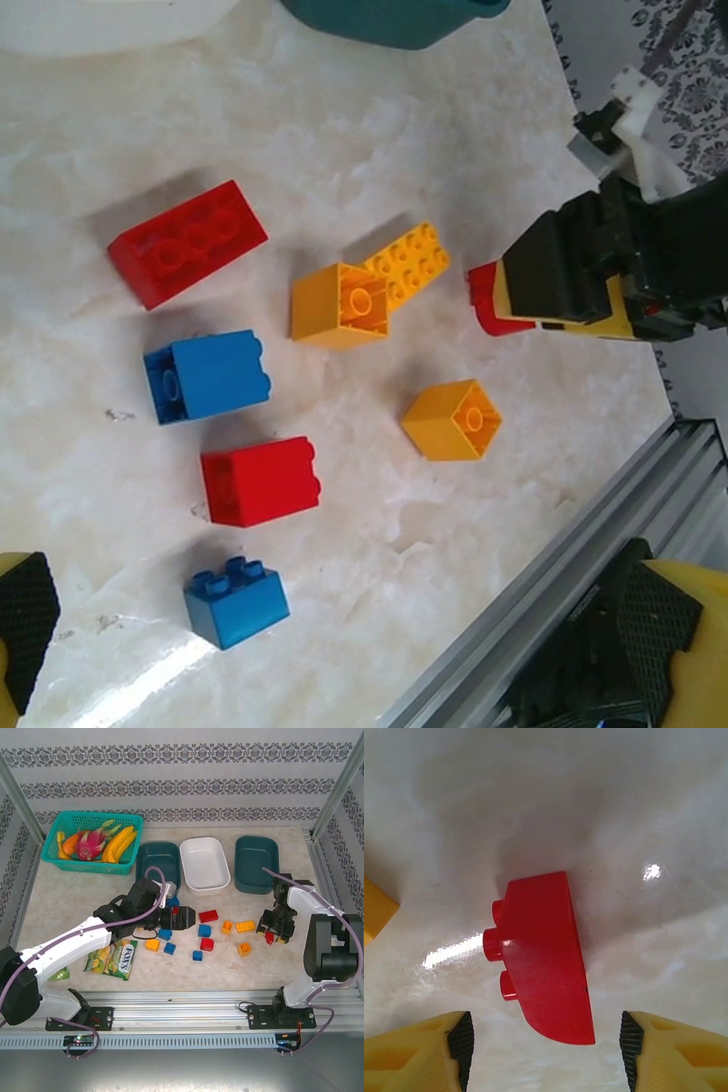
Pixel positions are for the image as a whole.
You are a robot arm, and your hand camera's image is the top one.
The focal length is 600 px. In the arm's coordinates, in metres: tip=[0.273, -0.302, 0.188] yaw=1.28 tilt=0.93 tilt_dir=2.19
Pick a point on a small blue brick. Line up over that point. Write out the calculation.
Small blue brick: pixel (237, 603)
Spot straight below the gripper: (46, 538)
Gap right in the image ≈ 0.064 m
Gap up in the image ≈ -0.024 m
Image right, in the arm's axes = (cos(yaw), sin(yaw)) = (cos(1.28), sin(1.28)) = (0.287, 0.958)
Image up, in the arm's axes = (-sin(yaw), cos(yaw)) = (-0.958, 0.287)
Move = gap right · image right + gap up · image up = 0.064 · (0.287, 0.958) + (-0.024) · (-0.958, 0.287) = (0.041, 0.054) m
New position = tip + move = (0.273, -0.302) + (0.041, 0.054) = (0.314, -0.248) m
Length of the move = √(0.041² + 0.054²) = 0.068 m
Lined up to begin with (within 0.02 m)? 0.068 ≥ 0.02, so no
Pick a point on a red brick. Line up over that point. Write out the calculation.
Red brick: pixel (259, 479)
Spot straight below the gripper: (46, 538)
Gap right in the image ≈ 0.072 m
Gap up in the image ≈ 0.024 m
Image right, in the arm's axes = (cos(yaw), sin(yaw)) = (cos(1.28), sin(1.28)) = (0.287, 0.958)
Image up, in the arm's axes = (-sin(yaw), cos(yaw)) = (-0.958, 0.287)
Move = gap right · image right + gap up · image up = 0.072 · (0.287, 0.958) + 0.024 · (-0.958, 0.287) = (-0.002, 0.076) m
New position = tip + move = (0.273, -0.302) + (-0.002, 0.076) = (0.271, -0.226) m
Length of the move = √((-0.002)² + 0.076²) = 0.076 m
Lined up to begin with (within 0.02 m)? 0.076 ≥ 0.02, so no
